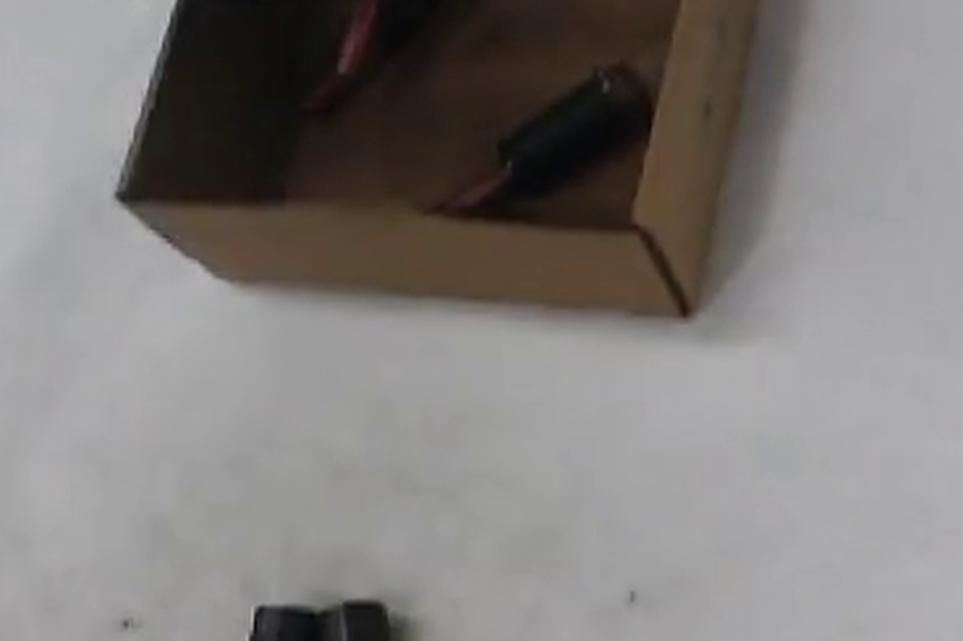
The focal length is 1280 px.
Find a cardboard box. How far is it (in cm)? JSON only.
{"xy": [375, 171], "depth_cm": 38.5}
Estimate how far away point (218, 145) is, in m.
0.373
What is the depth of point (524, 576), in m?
0.332
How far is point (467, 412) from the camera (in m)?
0.352
